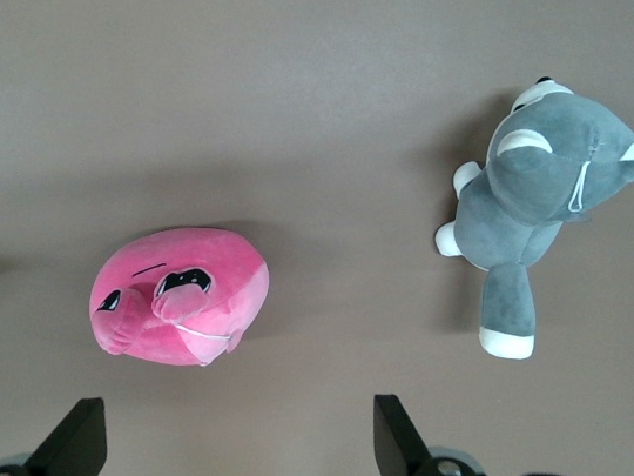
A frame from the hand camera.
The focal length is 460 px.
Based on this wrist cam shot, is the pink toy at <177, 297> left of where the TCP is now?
Yes.

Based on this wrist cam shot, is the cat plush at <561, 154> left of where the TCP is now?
No.

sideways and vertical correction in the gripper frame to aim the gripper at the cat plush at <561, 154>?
The gripper should go 0.255 meters to the right and 0.104 meters up.

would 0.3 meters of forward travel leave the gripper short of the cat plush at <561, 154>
No.

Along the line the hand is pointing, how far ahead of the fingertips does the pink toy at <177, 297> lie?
0.205 meters ahead.

